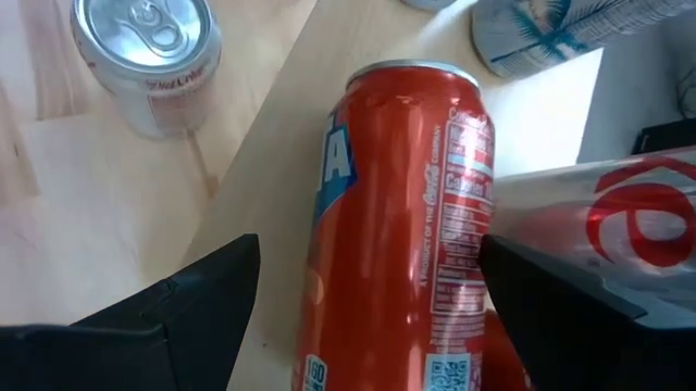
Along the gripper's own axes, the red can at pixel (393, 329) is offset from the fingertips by 0.00 m right, 0.01 m down and 0.02 m back.
